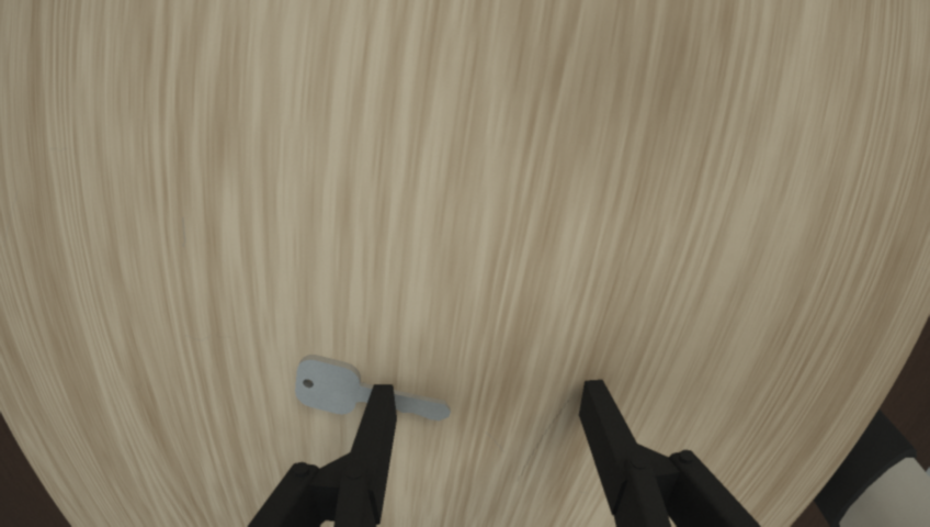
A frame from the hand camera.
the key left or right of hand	left
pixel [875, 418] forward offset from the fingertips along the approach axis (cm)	4
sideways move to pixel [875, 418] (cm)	30 to the right
